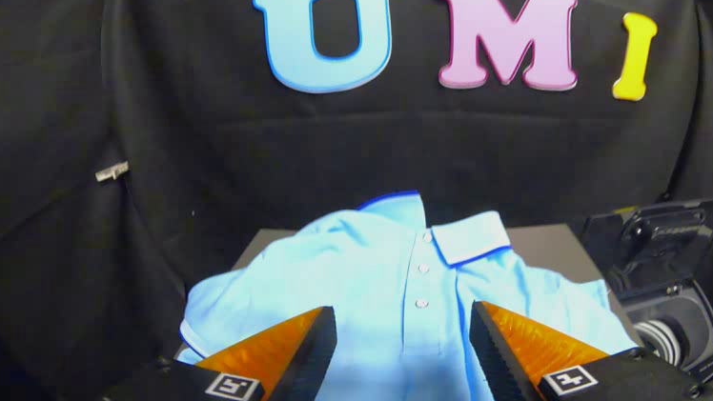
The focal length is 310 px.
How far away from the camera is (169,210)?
0.845 meters

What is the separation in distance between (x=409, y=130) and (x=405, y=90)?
110 mm

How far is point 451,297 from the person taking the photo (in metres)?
0.220

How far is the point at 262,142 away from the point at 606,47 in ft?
3.156

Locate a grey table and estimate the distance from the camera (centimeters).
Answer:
(549, 246), 29.2 centimeters

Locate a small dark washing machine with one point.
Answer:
[673, 298]

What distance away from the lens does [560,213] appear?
814 mm

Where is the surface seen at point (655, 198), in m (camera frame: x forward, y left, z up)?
(0.737, -1.061, -0.022)

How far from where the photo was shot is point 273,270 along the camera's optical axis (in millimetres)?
269

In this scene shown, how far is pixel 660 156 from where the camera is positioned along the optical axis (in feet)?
2.146

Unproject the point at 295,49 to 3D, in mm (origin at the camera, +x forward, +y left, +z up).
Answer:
(617, 148, 384)

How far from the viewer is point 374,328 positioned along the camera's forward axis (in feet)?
0.682

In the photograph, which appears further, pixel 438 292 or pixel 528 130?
pixel 528 130

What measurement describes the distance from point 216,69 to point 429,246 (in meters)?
0.682

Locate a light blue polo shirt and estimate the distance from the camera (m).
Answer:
[392,298], 0.231 m

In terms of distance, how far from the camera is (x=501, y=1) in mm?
521

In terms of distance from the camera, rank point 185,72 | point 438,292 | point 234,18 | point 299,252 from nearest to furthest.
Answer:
1. point 438,292
2. point 299,252
3. point 234,18
4. point 185,72

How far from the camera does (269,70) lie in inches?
25.36

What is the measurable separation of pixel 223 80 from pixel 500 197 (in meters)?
0.811

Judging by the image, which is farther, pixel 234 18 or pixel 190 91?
pixel 190 91
